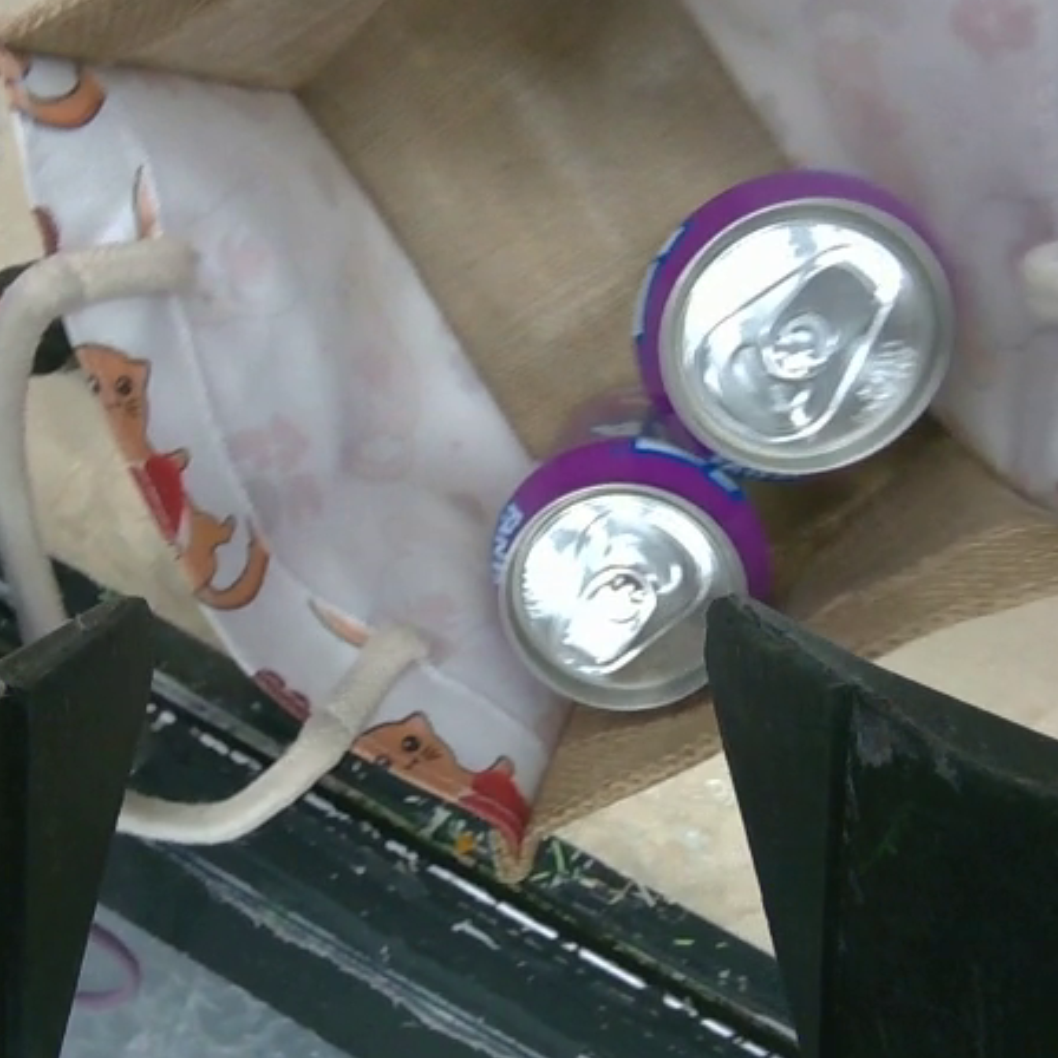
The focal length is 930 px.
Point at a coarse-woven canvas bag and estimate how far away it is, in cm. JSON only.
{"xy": [360, 187], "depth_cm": 30.2}
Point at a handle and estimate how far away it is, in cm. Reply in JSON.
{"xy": [67, 282], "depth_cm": 18.1}
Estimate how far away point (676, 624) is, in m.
0.204
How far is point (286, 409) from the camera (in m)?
0.238
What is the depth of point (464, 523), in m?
0.283
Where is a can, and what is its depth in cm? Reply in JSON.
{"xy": [794, 310], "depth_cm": 18.2}
